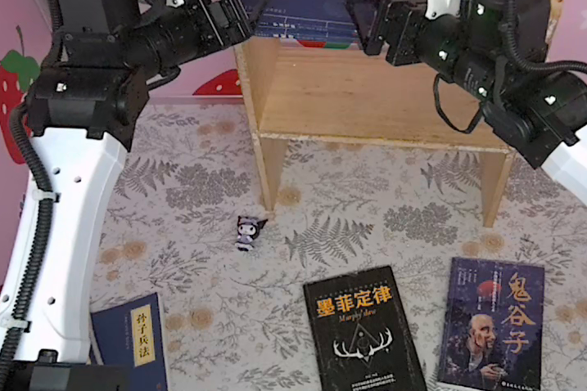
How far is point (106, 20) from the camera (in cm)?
50.6
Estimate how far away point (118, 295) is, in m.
0.962
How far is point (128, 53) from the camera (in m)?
0.555
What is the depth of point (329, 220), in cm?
105.7
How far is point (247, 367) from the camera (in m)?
0.890
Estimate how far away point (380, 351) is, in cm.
88.9
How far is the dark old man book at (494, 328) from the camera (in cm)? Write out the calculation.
Physical span ~ 15.2 cm
Edge pixels: (443, 323), (545, 333)
Span in the image = sqrt((545 - 443)**2 + (333 - 323)**2) = 102 px
Focal length ~ 600 px
Distance from the camera = focal length * physical span / span in the image = 600 * 15.2 / 102 = 89.4 cm
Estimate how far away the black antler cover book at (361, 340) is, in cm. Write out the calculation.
Physical span ~ 15.2 cm
Edge pixels: (312, 352), (410, 327)
Span in the image = sqrt((410 - 312)**2 + (352 - 327)**2) = 101 px
Distance from the camera = focal length * physical span / span in the image = 600 * 15.2 / 101 = 90.3 cm
